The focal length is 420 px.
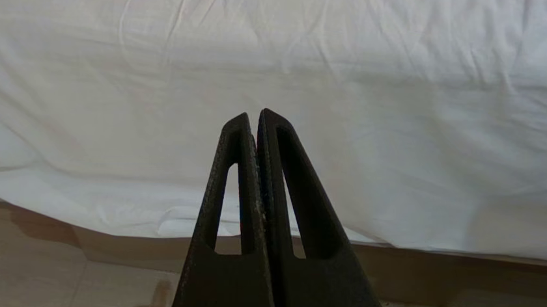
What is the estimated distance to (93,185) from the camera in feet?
1.669

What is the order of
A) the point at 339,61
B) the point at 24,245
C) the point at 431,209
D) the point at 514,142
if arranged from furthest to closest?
1. the point at 24,245
2. the point at 431,209
3. the point at 514,142
4. the point at 339,61

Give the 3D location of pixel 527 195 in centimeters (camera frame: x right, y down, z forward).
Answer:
(25.0, 4.2, 45.9)

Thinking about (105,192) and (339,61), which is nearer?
(339,61)

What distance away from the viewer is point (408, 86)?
391 mm

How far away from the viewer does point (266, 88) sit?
0.399 m

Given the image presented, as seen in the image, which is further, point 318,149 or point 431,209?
point 431,209

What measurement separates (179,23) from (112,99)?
0.109 m

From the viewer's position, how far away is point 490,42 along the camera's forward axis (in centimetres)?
38.2

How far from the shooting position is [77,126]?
445mm

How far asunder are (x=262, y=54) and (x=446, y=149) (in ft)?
0.655

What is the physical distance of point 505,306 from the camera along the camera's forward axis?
79.0 cm

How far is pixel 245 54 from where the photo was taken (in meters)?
0.381

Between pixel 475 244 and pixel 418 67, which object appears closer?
pixel 418 67

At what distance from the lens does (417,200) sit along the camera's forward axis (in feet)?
1.548

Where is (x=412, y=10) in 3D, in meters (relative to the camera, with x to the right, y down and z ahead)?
(0.120, -0.126, 0.390)

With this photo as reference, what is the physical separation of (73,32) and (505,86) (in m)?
0.390

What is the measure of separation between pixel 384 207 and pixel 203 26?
268mm

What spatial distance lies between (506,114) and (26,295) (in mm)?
791

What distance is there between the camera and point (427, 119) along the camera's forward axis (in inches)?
16.12

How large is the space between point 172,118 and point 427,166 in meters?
0.260

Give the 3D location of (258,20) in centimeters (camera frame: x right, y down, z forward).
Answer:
(-1.5, -12.0, 38.2)

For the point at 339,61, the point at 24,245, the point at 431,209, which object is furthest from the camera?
the point at 24,245
